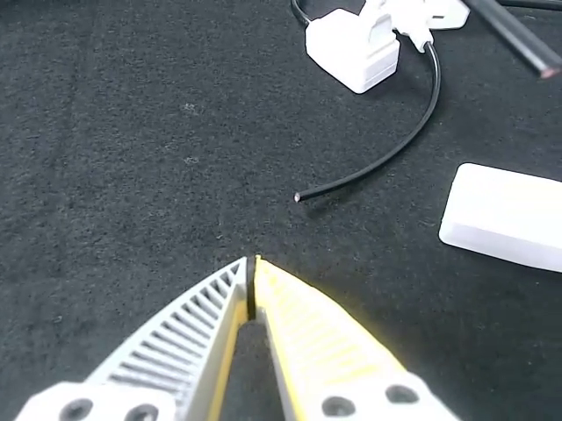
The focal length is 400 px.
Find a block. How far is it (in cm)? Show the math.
Location: (505, 215)
Edges: (499, 258), (517, 173)
Size in pixels = sqrt((517 - 499)^2 + (258 - 173)^2) = 87 px
Real size: about 3.2 cm
Depth = focal length * real size / size in pixels = 400 * 3.2 / 87 = 14.7 cm
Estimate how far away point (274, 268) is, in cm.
12.4
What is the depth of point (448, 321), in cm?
14.3
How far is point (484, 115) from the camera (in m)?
0.199
